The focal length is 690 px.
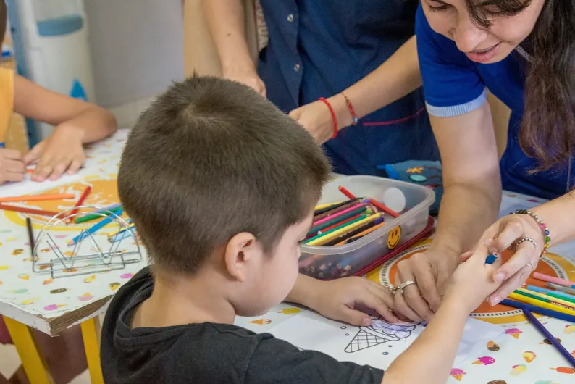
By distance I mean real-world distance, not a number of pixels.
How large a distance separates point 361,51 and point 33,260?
778 millimetres

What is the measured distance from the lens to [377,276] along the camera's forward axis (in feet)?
3.37

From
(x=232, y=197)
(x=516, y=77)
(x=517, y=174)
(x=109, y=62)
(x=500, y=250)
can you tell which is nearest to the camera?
(x=232, y=197)

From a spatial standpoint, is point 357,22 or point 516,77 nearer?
point 516,77

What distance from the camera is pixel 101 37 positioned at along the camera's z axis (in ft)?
11.2

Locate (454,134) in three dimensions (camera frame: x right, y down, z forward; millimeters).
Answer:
(280, -96, 1170)

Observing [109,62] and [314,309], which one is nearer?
[314,309]

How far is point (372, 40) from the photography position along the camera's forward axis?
4.74 ft

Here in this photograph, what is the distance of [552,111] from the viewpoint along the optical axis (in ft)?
3.39

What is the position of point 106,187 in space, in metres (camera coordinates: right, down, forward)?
(-0.38, -0.01, 1.43)

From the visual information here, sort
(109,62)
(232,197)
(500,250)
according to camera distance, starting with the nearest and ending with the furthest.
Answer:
(232,197)
(500,250)
(109,62)

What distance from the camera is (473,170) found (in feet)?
3.83

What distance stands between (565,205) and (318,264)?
35 centimetres

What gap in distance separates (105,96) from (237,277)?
116 inches

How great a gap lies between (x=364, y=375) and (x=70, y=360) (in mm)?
1045

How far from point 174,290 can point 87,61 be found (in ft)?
7.87

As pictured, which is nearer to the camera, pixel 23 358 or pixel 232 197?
pixel 232 197

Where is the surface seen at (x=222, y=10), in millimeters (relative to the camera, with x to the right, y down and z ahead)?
(-142, -396, 1523)

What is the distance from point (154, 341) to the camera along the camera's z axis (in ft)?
2.29

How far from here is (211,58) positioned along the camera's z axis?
161 centimetres

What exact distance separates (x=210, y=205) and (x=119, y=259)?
465 mm

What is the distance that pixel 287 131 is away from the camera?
74cm

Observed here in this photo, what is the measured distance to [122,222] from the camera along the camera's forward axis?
1221 mm
